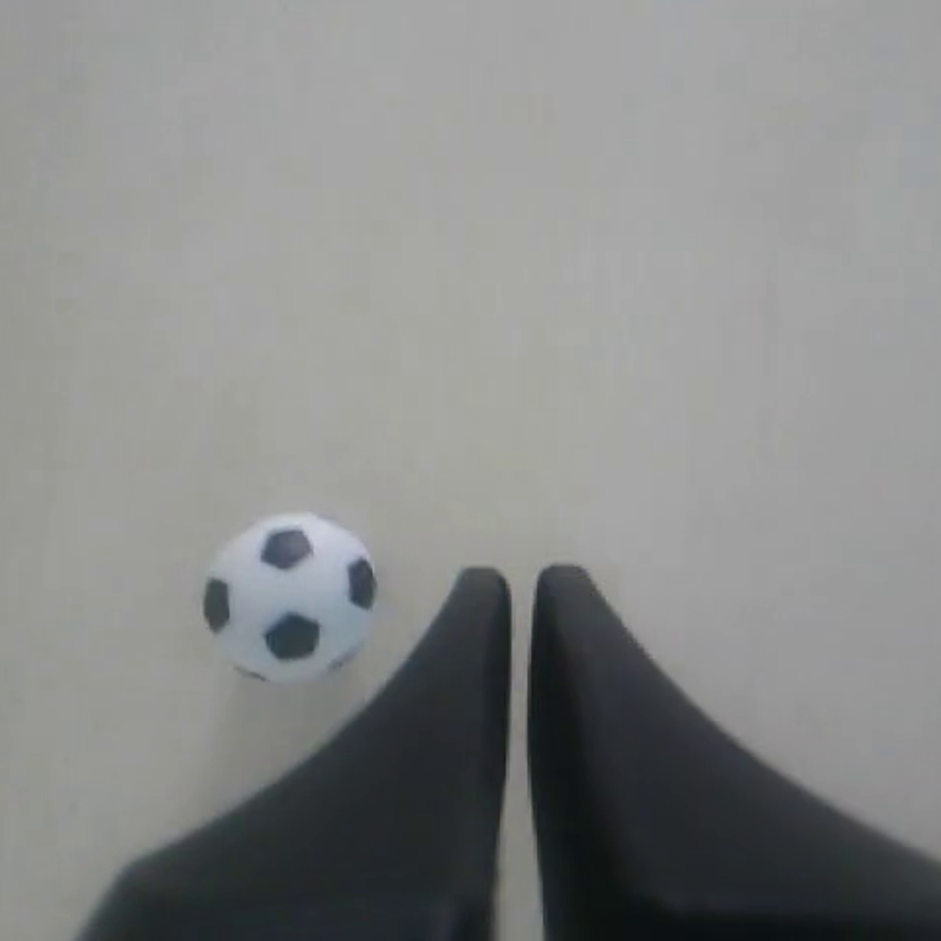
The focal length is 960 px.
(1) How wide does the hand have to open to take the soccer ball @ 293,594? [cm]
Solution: 3 cm
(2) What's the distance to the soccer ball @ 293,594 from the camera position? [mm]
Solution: 186 mm
